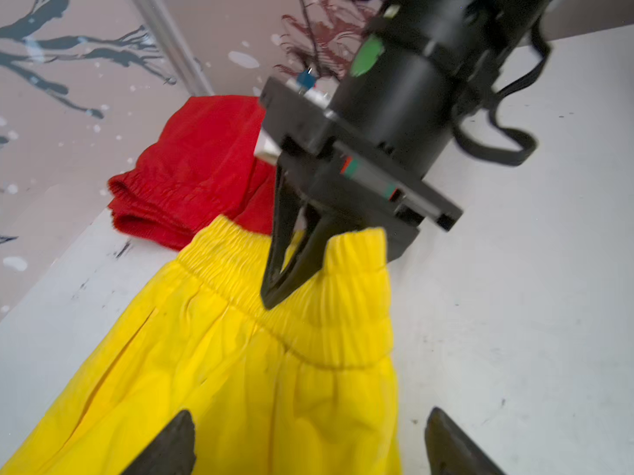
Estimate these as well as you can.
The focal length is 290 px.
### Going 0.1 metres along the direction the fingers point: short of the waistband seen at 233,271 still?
Yes

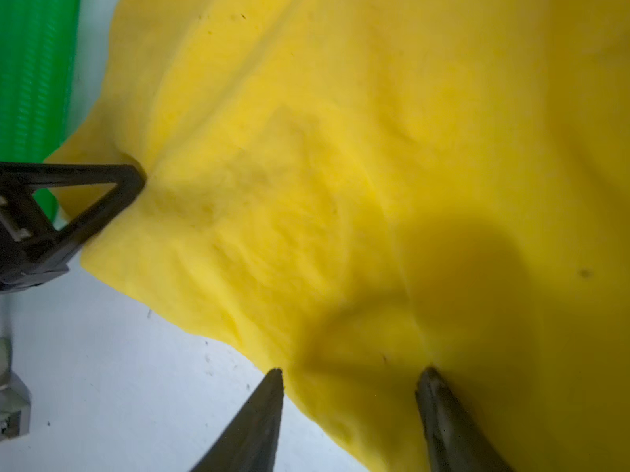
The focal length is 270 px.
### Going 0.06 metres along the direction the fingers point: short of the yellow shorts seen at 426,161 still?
No

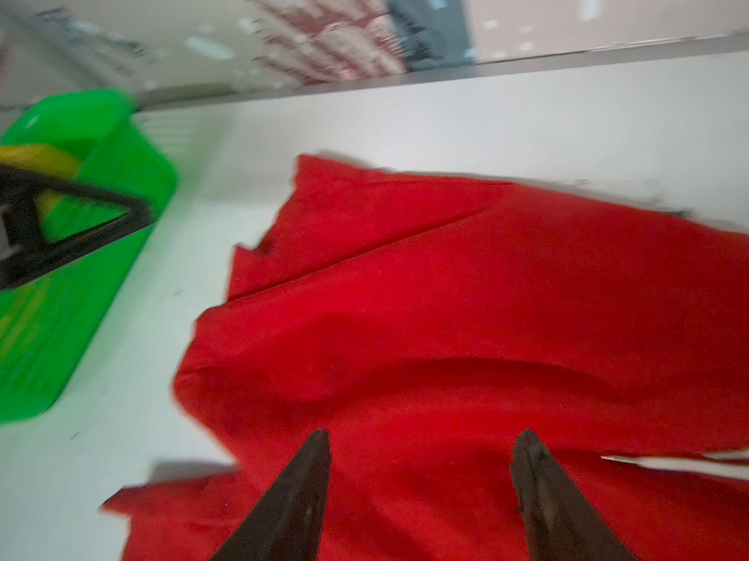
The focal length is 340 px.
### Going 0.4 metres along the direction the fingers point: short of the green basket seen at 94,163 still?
No

